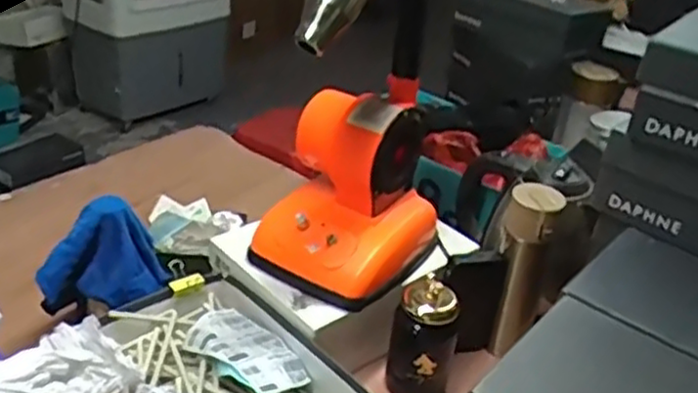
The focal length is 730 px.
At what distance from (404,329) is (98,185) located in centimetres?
66.1

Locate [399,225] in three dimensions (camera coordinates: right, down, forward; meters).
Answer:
(0.063, 0.036, 0.911)

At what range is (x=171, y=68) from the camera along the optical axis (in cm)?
271.5

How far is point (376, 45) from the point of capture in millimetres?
909

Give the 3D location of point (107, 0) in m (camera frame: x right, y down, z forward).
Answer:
(-0.827, -0.670, 2.502)

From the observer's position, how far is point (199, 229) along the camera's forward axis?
1.000m

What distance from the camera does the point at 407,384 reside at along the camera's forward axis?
898mm

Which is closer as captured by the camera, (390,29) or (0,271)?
(390,29)

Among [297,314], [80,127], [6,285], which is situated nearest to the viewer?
[297,314]

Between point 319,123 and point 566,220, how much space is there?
0.345m

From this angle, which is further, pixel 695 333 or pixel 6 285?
pixel 6 285

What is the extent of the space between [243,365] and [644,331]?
413mm

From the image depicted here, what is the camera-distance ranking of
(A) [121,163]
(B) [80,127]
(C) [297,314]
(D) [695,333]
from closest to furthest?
(D) [695,333] → (C) [297,314] → (A) [121,163] → (B) [80,127]

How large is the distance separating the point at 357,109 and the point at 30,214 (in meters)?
0.615

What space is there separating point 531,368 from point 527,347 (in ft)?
0.058

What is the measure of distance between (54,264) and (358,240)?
0.358 metres

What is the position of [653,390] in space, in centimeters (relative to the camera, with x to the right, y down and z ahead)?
(22.6, 14.4, 54.4)

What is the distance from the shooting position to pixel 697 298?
639 mm

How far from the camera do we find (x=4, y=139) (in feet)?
8.321

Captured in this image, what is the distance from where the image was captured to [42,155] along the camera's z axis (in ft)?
7.788

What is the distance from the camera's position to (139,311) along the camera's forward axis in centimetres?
86.8

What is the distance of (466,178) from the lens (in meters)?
1.040

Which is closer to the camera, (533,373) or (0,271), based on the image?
(533,373)
